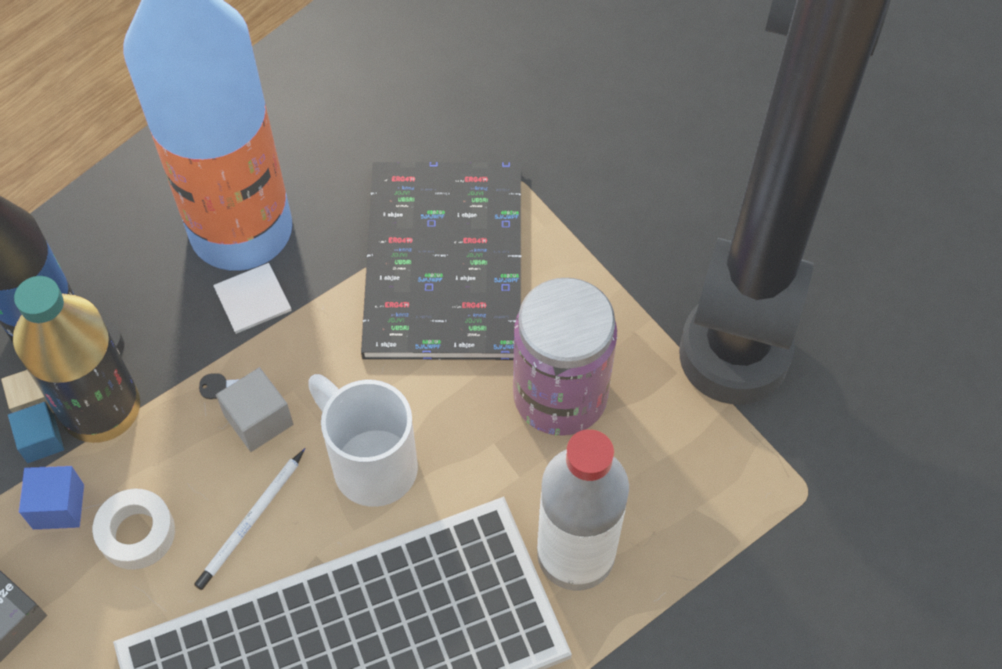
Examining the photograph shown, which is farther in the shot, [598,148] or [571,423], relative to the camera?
[598,148]

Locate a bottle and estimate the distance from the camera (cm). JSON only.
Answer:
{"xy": [582, 512], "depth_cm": 89.7}

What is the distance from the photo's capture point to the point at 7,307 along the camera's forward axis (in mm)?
1029

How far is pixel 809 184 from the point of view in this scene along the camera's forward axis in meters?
0.90

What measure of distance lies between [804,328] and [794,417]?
8.2 cm

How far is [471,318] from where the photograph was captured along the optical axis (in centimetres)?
111.5

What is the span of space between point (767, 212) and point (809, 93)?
0.11 metres

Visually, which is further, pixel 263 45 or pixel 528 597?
pixel 263 45

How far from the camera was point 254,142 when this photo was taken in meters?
1.03

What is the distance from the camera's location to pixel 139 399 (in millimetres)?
1091

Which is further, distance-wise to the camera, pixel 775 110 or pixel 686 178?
pixel 686 178

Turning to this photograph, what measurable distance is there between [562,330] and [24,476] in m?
0.41

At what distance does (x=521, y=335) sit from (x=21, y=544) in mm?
409

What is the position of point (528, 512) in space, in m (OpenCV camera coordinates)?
(0.021, 0.135, 1.046)

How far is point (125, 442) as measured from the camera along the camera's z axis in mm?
1074

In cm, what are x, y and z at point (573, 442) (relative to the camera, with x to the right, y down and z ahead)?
(4.6, 6.9, 87.2)

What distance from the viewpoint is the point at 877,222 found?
1.18 metres

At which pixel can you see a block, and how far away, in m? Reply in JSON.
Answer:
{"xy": [52, 497], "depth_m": 1.014}

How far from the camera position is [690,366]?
108.1cm
